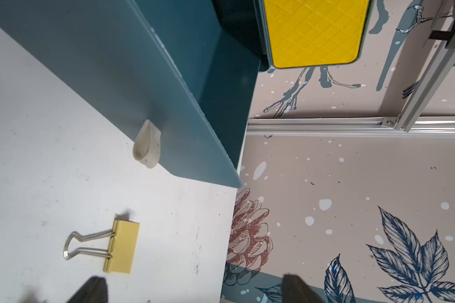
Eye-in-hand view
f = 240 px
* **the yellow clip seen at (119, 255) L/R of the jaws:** left
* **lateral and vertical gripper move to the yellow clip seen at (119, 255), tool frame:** left by 8.2 cm and down by 12.6 cm
